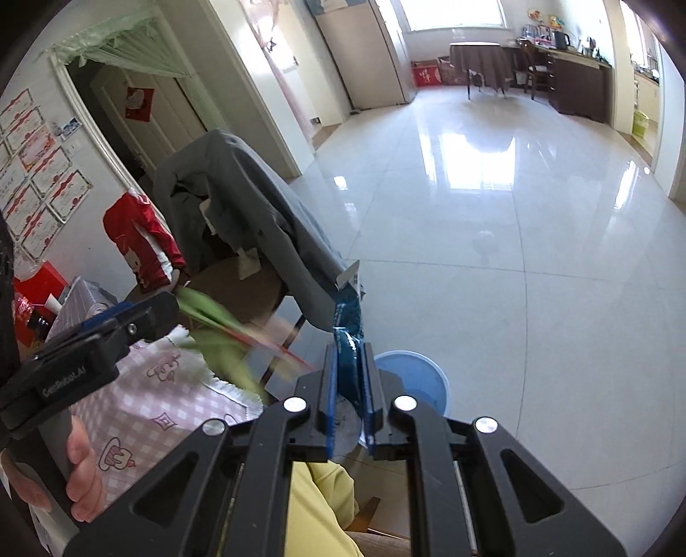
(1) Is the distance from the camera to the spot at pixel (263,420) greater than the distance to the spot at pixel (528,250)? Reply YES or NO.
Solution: NO
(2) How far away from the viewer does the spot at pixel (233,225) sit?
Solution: 57.3 cm
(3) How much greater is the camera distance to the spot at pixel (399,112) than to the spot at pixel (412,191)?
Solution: 97.7 cm
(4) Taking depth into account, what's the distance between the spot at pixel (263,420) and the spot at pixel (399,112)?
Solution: 308.1 cm
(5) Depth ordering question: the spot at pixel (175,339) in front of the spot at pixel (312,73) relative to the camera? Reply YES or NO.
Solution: YES
